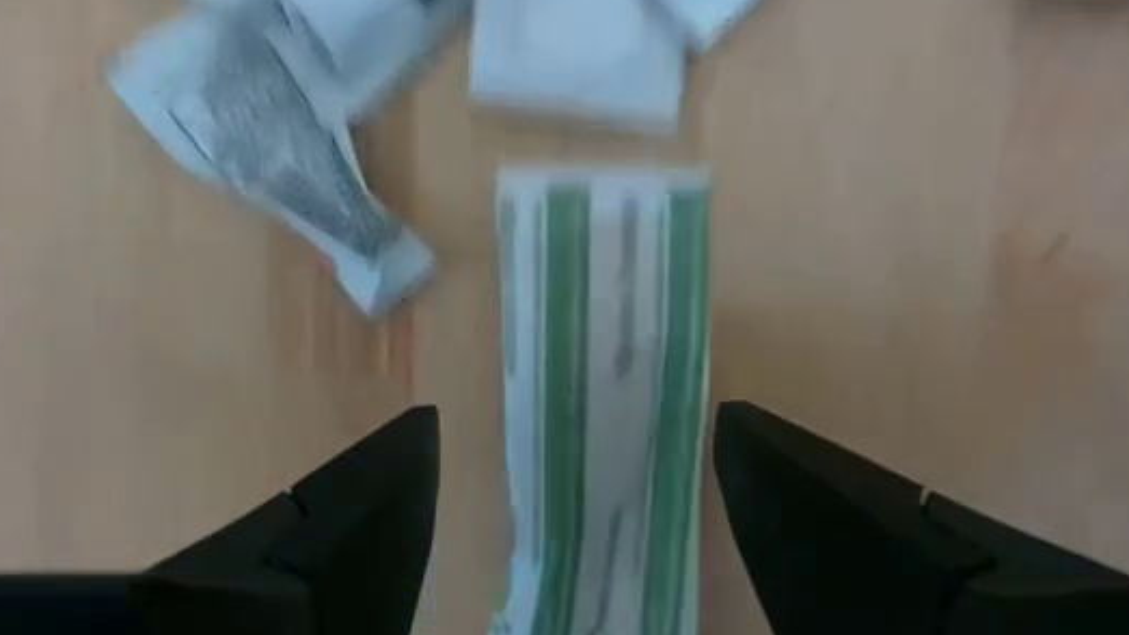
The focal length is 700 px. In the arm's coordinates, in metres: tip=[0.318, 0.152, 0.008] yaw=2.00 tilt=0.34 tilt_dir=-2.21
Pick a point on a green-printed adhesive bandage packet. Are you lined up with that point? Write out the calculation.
Green-printed adhesive bandage packet: pixel (603, 223)
Spot straight below the gripper: (582, 411)
Error right in the image ≈ 0.004 m
Error up in the image ≈ 0.032 m
Image right, in the arm's axes = (cos(yaw), sin(yaw)) = (cos(2.00), sin(2.00)) = (-0.416, 0.909)
Image up, in the arm's axes = (-sin(yaw), cos(yaw)) = (-0.909, -0.416)
Move = error right * image right + error up * image up = 0.004 * (-0.416, 0.909) + 0.032 * (-0.909, -0.416) = (-0.031, -0.010) m
Goal = tip + move = (0.318, 0.152) + (-0.031, -0.010) = (0.287, 0.142) m
Length of the move = sqrt((-0.031)^2 + (-0.010)^2) = 0.033 m
Lined up (within 0.02 m)? 0.033 >= 0.02, so no
